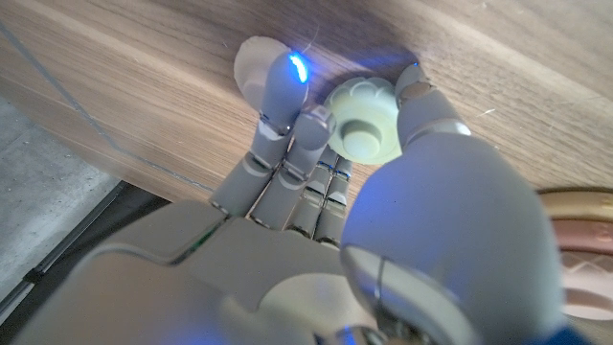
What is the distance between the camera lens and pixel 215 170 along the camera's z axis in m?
0.30

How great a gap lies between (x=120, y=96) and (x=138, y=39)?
112 mm

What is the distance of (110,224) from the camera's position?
0.59 m

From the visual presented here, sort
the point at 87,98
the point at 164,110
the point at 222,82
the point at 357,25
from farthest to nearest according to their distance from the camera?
the point at 87,98
the point at 164,110
the point at 222,82
the point at 357,25

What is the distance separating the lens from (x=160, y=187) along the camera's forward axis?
498mm

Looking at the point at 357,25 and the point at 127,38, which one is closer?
the point at 357,25

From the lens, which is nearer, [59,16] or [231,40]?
[231,40]

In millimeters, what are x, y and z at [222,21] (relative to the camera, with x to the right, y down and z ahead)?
(-52, -86, 125)

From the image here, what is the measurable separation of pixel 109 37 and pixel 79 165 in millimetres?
611

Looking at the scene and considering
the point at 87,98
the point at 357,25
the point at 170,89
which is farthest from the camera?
the point at 87,98

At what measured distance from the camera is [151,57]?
0.17 m

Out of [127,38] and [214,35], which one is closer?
[214,35]

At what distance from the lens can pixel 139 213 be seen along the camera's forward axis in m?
0.62

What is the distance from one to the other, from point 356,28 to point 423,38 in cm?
3.1

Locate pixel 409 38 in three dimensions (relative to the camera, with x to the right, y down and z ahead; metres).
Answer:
(0.046, -0.061, 0.099)

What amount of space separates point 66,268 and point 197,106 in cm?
66.4

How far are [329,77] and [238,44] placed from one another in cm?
6.0

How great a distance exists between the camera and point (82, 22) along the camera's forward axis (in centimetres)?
16.9

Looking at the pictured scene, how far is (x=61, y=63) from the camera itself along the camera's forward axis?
9.01 inches

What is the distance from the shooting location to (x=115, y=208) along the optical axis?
24.15 inches

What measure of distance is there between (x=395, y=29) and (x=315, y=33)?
0.04 meters

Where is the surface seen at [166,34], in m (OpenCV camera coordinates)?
(-0.100, -0.093, 0.147)

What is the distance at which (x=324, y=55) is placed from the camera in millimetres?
118
